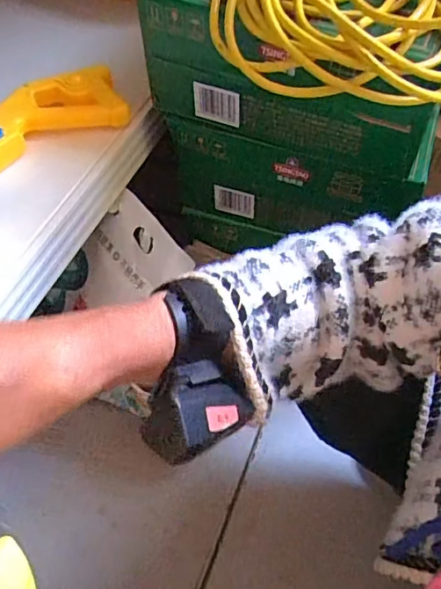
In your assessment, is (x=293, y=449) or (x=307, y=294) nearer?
(x=307, y=294)

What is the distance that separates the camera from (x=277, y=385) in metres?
0.335

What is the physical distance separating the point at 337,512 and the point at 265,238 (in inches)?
13.92

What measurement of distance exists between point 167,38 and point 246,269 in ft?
0.869

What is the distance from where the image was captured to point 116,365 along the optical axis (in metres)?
0.254

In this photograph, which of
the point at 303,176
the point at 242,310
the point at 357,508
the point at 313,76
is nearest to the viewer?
the point at 242,310

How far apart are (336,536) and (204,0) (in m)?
0.603

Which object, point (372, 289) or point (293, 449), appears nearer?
point (372, 289)

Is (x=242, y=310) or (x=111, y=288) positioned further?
(x=111, y=288)

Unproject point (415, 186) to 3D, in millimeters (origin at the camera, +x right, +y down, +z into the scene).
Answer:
(190, -105, 486)

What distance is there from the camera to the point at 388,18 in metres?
0.362

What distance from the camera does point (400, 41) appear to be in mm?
362

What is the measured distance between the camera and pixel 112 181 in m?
0.552

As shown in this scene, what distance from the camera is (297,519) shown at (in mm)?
651

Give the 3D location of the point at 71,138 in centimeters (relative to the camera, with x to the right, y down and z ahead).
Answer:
(-14.8, -15.7, 53.3)

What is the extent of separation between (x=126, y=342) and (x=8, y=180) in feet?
1.044

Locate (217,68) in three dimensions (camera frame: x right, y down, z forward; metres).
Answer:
(-0.002, -0.206, 0.468)

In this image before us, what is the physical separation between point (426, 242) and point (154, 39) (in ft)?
1.063

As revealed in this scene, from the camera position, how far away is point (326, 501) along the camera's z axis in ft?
2.144

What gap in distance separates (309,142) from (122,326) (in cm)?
30.9

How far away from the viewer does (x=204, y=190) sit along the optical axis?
59.5 cm

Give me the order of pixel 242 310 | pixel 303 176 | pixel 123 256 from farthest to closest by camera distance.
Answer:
pixel 123 256 > pixel 303 176 > pixel 242 310

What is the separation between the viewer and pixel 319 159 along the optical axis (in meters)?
0.499
